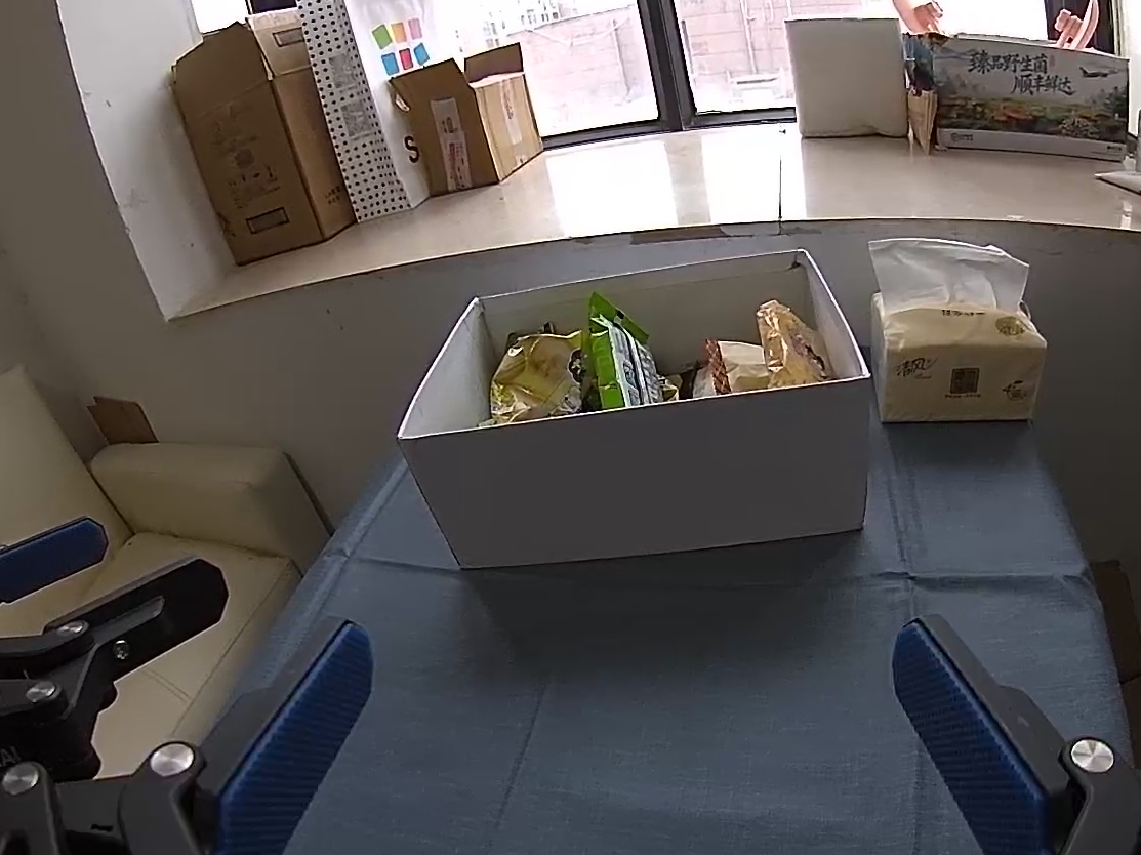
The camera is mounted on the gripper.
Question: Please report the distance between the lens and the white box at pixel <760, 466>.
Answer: 37.3 centimetres

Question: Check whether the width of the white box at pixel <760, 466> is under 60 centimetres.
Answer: yes

